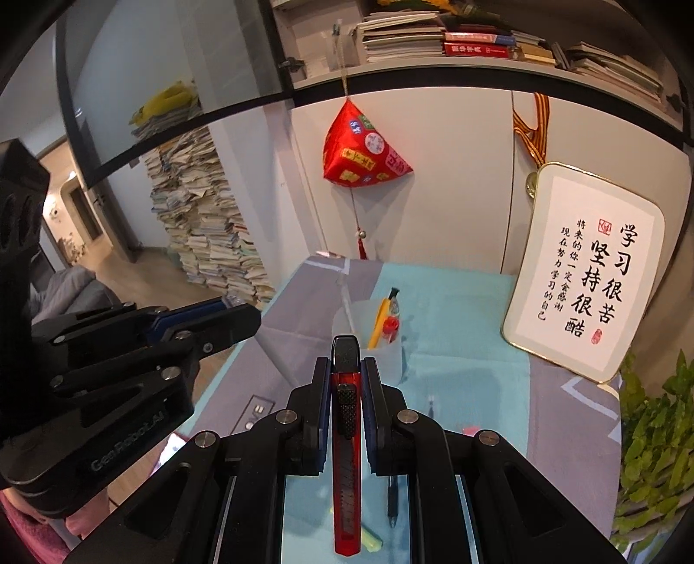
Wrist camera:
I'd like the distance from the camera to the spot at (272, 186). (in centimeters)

66.1 cm, roughly.

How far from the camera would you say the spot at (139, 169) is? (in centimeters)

Around 155.8 cm.

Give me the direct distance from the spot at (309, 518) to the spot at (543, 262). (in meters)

They're about 0.391 m apart.

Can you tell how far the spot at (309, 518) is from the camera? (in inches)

It's roughly 8.1 in from the lens.

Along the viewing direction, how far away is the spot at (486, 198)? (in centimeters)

The camera is 50.6 cm from the spot at (486, 198).

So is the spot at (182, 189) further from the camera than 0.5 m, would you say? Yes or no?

Yes

